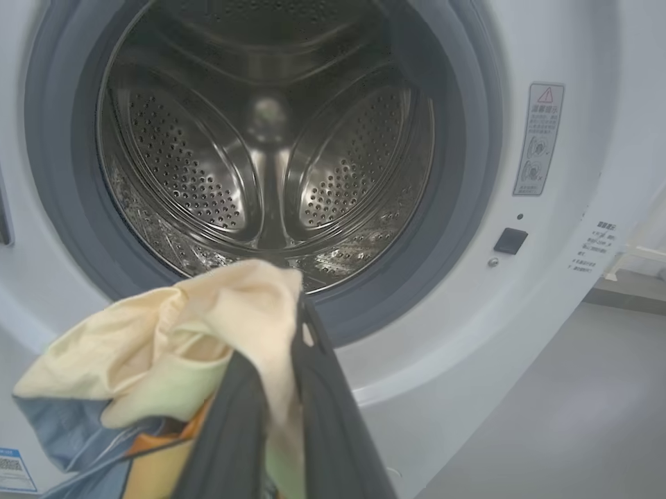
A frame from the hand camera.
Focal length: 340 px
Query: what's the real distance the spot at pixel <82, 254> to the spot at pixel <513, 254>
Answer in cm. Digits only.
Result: 36.3
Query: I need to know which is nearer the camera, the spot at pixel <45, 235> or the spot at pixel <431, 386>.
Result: spot at pixel <45, 235>
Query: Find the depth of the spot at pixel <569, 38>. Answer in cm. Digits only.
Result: 23.1
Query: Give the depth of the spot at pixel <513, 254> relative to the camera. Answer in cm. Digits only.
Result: 32.0
